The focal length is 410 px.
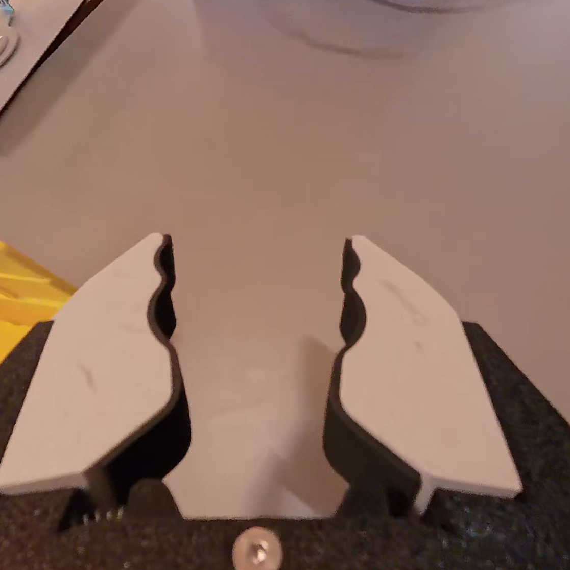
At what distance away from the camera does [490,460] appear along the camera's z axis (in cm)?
6.6

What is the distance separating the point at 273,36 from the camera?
0.329 meters

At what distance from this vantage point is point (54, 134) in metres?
0.347

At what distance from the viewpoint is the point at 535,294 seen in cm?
20.4

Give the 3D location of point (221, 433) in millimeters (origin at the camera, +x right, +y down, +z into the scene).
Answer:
(-34, 75, 211)

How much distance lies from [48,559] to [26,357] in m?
0.042

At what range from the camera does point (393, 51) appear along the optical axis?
0.290 m

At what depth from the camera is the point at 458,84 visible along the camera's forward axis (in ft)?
0.870

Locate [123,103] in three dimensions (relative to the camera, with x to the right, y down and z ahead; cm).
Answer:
(-14.1, -15.7, 34.0)

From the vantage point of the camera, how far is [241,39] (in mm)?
337

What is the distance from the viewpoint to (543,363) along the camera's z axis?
0.192 metres

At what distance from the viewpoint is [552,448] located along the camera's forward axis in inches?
2.70

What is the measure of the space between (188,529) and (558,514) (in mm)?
50

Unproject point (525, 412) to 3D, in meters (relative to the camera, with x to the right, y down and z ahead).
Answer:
(0.041, 0.022, 0.074)
